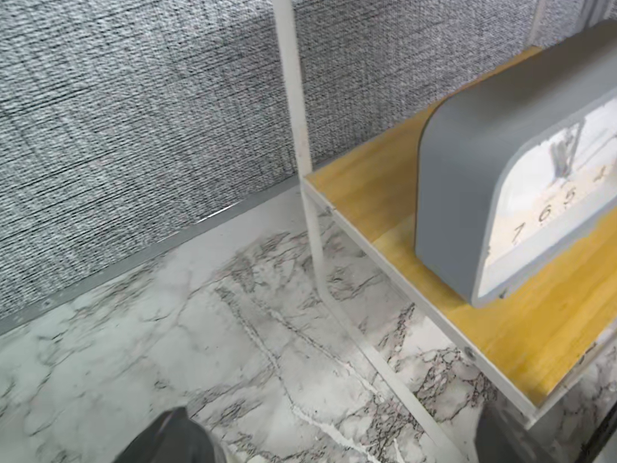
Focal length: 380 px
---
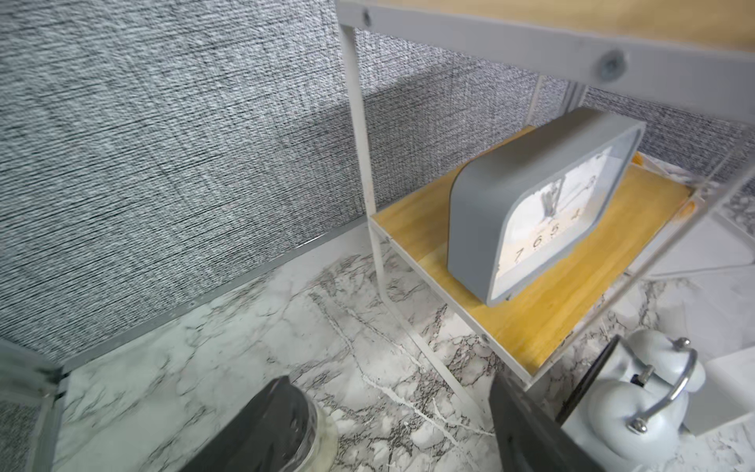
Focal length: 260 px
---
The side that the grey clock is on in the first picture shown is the right.
